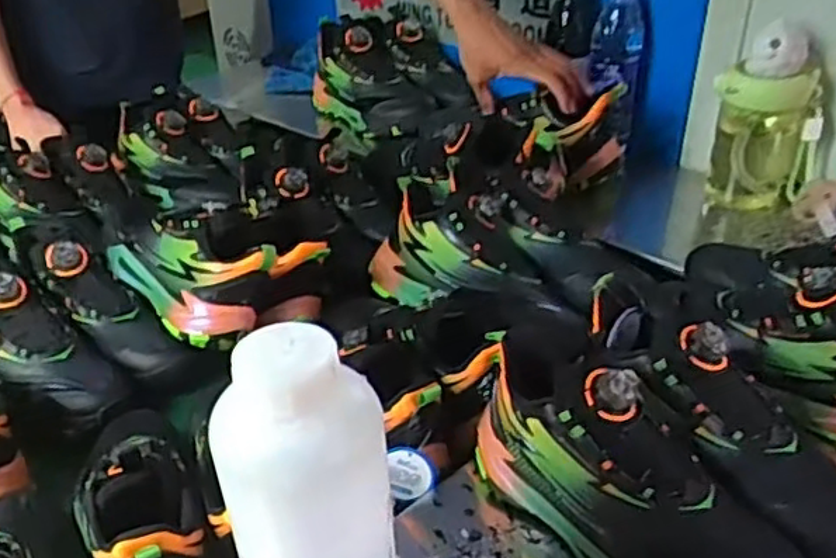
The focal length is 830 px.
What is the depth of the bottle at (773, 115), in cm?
94.9
